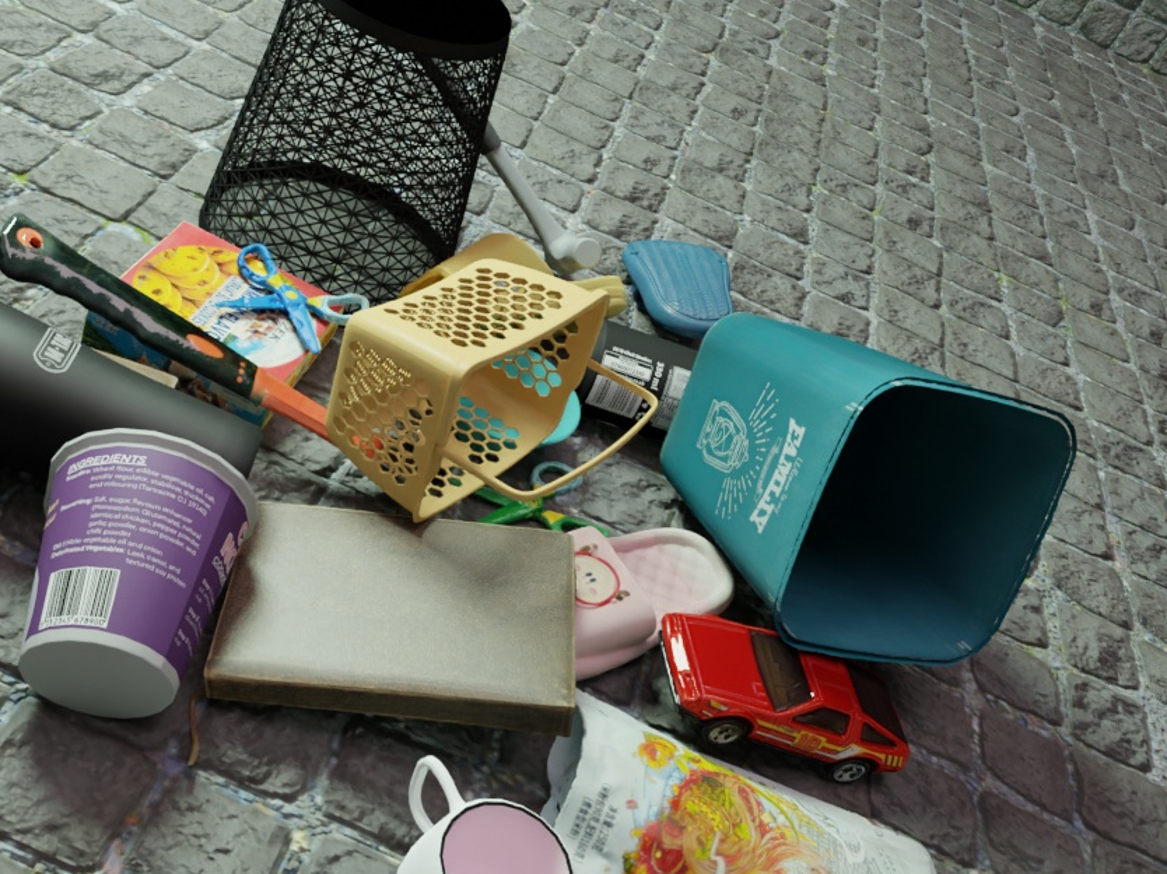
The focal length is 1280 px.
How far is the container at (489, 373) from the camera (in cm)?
84.3
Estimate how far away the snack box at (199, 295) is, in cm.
94.6
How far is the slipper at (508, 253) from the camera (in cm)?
104.5
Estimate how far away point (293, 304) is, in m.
0.95
